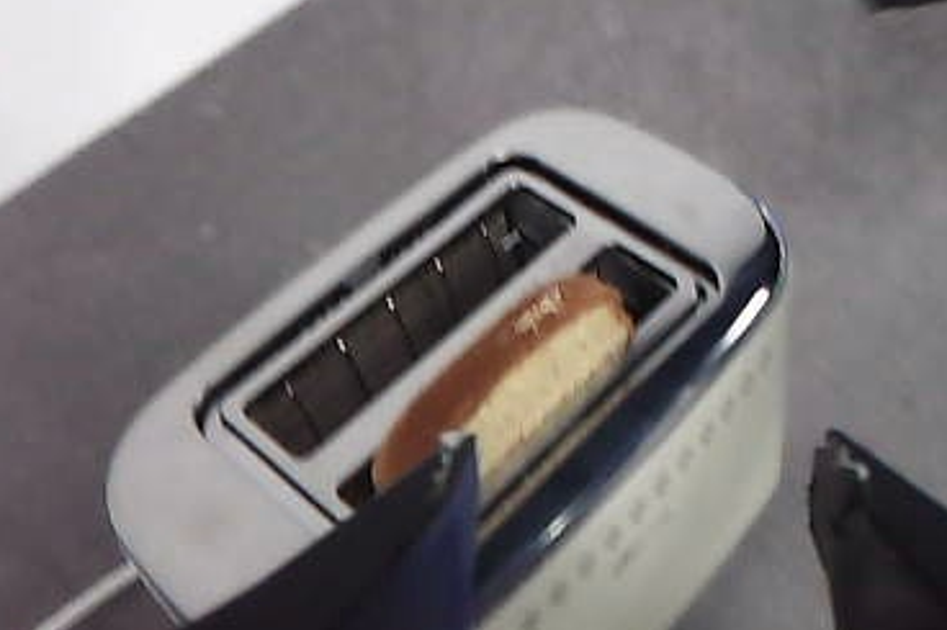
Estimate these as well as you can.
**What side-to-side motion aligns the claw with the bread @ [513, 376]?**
Left 4.2 cm

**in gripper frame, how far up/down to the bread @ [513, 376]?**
Down 9.7 cm

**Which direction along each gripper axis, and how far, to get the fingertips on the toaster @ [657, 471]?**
Right 0.4 cm, down 15.1 cm, forward 24.4 cm

